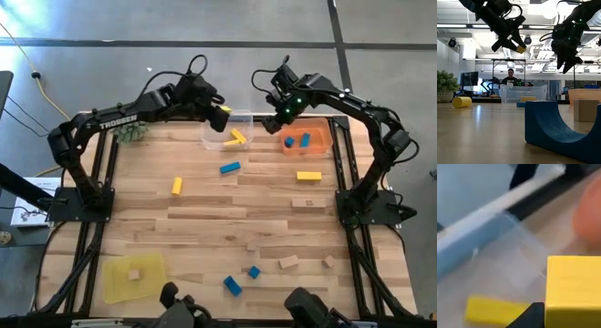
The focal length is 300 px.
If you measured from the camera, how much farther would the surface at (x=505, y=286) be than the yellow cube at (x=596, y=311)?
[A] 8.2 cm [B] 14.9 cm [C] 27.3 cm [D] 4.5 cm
[C]

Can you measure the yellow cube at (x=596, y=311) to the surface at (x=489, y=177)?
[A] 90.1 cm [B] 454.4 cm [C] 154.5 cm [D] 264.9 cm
[C]

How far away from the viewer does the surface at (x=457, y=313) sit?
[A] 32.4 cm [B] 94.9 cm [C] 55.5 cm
[A]

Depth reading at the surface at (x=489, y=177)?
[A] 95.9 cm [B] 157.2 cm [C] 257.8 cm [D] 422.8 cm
[B]

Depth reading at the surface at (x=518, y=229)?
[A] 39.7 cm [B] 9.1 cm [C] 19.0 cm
[A]

